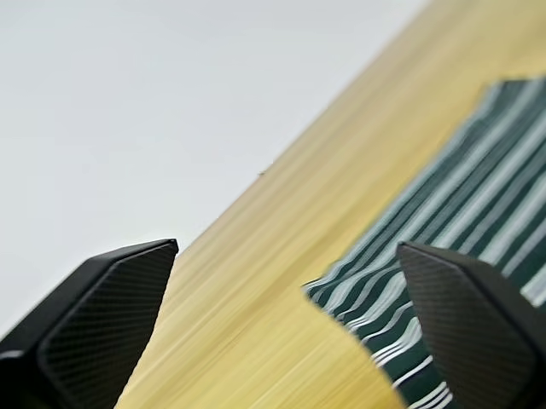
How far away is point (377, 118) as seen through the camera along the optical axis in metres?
0.467

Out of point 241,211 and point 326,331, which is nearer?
point 326,331

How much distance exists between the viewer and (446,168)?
0.261m

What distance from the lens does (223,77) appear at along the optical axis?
0.678 m

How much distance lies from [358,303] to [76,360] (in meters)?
0.208

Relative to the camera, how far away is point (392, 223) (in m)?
0.261

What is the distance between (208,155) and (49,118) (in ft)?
1.229

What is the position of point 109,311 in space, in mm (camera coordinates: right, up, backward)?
(-40, -22, -62)

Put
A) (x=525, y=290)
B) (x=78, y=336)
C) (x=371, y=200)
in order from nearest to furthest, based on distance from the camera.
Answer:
(x=78, y=336), (x=525, y=290), (x=371, y=200)

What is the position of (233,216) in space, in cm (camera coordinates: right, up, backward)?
(-11.4, 1.0, -67.4)

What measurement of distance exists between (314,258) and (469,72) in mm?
340

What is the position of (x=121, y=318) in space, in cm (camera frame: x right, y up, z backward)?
(-3.9, -2.5, -6.6)

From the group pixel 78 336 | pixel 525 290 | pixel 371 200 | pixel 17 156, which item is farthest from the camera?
pixel 17 156

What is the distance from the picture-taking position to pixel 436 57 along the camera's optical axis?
0.467 metres

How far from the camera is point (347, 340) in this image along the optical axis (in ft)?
0.682

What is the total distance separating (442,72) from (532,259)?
0.385 meters

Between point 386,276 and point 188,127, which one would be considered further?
point 188,127

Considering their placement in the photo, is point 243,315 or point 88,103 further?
point 88,103

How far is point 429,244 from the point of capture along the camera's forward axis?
21.3cm

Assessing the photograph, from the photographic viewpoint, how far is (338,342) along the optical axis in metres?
0.212

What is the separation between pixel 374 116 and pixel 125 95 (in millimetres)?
587

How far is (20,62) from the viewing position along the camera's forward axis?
0.560 metres
